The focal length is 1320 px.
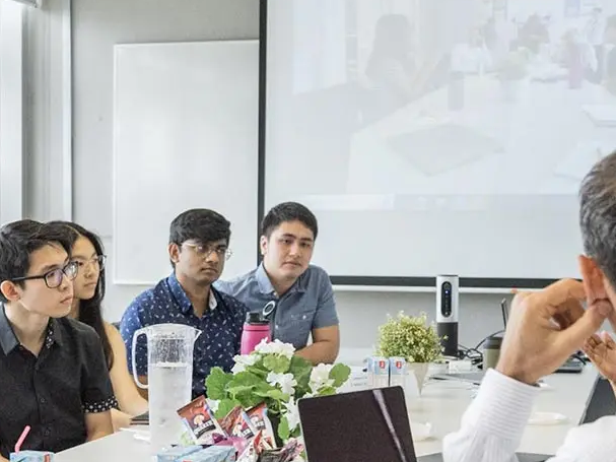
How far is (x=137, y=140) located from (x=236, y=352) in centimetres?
253

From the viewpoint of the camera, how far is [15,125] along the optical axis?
7095 millimetres

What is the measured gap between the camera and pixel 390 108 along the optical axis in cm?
679

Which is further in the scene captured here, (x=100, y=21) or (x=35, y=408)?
(x=100, y=21)

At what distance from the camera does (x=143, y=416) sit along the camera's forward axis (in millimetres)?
3919

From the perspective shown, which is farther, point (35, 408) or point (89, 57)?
point (89, 57)

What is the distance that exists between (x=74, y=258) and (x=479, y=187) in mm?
3420

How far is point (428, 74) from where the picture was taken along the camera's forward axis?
674 cm

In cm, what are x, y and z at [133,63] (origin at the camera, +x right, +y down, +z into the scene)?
(-94, -91, 710)

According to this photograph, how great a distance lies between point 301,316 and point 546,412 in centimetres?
154

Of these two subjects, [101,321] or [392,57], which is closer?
[101,321]

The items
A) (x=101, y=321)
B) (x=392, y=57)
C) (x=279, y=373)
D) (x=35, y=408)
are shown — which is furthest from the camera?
(x=392, y=57)

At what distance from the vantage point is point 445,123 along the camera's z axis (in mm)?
6736

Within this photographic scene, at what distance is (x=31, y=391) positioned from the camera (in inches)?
133

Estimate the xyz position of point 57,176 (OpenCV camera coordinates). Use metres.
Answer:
(-1.40, -0.31, 7.29)

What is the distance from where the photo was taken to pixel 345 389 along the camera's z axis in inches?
144

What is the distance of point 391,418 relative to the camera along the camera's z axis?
2.54 meters

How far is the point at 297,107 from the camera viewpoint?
688 cm

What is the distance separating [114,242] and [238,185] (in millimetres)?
767

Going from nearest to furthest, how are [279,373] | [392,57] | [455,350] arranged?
[279,373] → [455,350] → [392,57]

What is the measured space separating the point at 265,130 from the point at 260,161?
0.17 m

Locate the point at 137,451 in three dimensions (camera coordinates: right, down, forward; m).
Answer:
(-0.42, 0.54, 3.19)

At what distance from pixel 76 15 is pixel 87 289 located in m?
3.56
